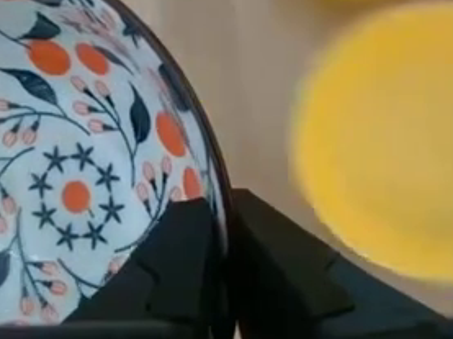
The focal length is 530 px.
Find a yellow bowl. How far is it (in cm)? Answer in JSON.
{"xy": [448, 136], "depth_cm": 26.3}
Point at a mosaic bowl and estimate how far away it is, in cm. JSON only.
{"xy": [2, 143], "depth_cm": 15.6}
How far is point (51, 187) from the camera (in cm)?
15.6
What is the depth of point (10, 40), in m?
0.142
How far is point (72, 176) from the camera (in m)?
0.154
